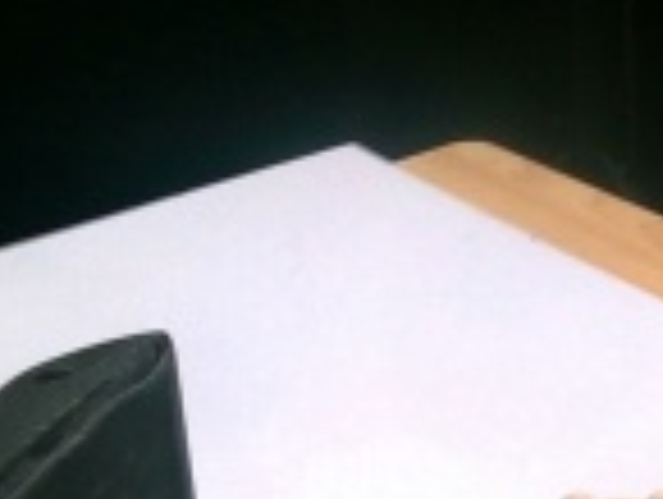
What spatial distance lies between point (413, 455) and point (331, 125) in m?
0.85

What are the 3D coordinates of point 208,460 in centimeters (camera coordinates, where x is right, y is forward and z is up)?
(-4.7, 42.0, -8.5)

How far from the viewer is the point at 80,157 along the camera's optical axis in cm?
104.1

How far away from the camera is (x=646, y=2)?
1430 millimetres

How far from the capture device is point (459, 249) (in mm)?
554

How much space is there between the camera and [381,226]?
1.945ft

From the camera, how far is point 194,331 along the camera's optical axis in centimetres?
50.9

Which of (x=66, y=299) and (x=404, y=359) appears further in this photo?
(x=66, y=299)

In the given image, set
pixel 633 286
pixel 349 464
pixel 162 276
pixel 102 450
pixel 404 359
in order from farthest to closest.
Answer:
pixel 162 276 → pixel 633 286 → pixel 404 359 → pixel 349 464 → pixel 102 450

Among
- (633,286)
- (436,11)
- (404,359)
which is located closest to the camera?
(404,359)

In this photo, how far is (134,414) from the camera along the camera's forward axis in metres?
0.08

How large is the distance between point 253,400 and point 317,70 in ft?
2.58

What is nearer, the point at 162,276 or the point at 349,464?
the point at 349,464

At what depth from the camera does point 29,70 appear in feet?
3.24

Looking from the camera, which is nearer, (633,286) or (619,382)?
(619,382)

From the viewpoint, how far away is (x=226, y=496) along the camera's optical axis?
1.300ft

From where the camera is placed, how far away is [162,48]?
3.484 feet

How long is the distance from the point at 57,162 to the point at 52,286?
0.48 m

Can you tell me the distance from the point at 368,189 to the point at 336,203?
0.03 m

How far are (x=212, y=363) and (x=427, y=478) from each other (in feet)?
0.44

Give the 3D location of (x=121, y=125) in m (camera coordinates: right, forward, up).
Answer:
(-0.195, 1.058, 0.119)

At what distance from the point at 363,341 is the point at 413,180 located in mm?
189

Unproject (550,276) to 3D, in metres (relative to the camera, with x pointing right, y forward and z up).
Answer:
(0.114, 0.512, -0.014)
